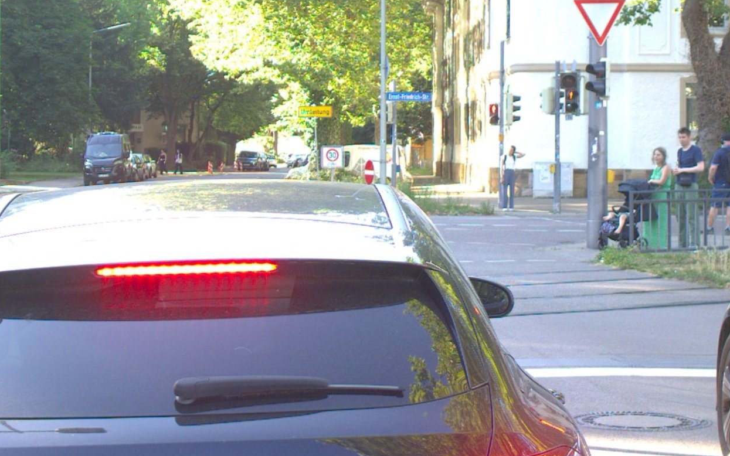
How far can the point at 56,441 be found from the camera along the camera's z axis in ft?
12.2

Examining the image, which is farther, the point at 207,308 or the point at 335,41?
the point at 335,41

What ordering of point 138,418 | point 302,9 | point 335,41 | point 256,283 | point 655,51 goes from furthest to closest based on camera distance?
point 302,9 > point 335,41 > point 655,51 > point 256,283 > point 138,418

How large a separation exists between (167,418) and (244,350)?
0.28 metres

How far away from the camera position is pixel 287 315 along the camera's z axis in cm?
407

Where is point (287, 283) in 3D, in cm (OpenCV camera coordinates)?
(-16, 11, 407)

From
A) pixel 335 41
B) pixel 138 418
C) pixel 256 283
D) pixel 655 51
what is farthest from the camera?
pixel 335 41

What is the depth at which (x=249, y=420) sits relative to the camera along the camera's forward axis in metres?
3.74

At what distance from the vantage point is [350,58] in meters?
62.9

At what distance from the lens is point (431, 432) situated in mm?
3919

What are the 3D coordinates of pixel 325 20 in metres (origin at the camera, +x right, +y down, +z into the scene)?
(-1.28, -6.66, 64.83)

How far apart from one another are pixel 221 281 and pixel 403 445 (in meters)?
0.56

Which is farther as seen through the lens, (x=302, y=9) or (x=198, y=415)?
(x=302, y=9)

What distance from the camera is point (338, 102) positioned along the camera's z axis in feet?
221

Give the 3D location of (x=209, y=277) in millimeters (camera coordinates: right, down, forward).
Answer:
(-316, 101, 4074)

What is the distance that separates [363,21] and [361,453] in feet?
207

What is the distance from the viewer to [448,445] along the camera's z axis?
3850 millimetres

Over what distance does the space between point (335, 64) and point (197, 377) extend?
2326 inches

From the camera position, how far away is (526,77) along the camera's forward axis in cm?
6082

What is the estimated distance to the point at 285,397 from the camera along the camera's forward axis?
3857 mm

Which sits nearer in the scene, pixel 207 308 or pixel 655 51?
pixel 207 308

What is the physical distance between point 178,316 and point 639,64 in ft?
182

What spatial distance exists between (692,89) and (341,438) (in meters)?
55.7
